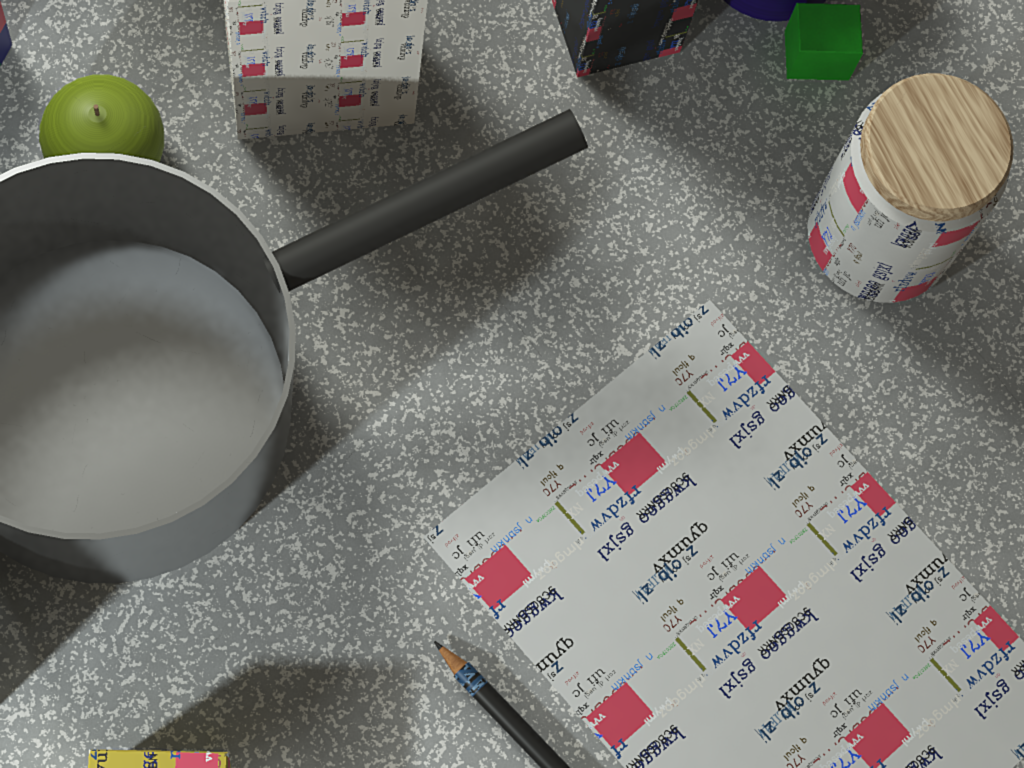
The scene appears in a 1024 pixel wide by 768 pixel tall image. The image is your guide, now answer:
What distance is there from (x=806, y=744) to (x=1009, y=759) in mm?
109

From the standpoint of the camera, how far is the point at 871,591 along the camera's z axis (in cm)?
129.8

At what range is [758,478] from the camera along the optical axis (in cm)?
131.2

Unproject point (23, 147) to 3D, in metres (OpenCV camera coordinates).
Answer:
(-0.271, -0.131, 1.333)

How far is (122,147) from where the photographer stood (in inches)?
50.29

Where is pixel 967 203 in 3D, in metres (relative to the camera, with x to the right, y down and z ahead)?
(0.231, -0.091, 1.218)

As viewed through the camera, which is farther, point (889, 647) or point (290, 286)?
point (889, 647)

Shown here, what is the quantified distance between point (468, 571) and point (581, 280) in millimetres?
177

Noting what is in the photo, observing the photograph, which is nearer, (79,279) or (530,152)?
(530,152)

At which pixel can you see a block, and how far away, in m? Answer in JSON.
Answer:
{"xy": [823, 41], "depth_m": 1.349}

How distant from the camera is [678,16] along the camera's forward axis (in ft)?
4.363

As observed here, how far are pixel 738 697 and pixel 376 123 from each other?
375 millimetres

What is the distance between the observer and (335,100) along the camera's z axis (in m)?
1.309

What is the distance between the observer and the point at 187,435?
4.228ft

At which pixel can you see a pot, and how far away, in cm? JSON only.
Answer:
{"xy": [168, 348], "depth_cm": 130.2}

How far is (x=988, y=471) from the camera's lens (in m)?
1.324

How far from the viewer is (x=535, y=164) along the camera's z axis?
120.8cm

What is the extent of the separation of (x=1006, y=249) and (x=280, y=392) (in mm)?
418
